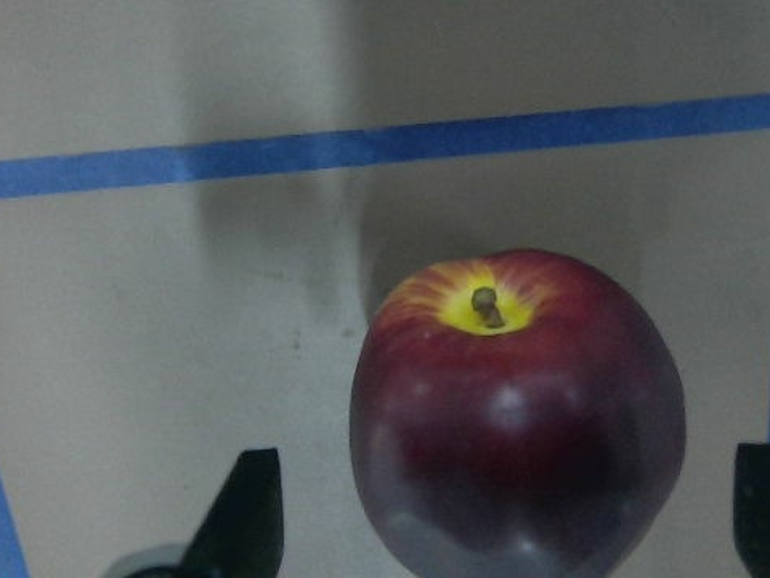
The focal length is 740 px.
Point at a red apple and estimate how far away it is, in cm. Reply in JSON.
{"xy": [517, 413], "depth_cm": 15.5}
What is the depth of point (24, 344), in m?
0.206
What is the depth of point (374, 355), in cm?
17.4
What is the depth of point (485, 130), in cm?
20.0
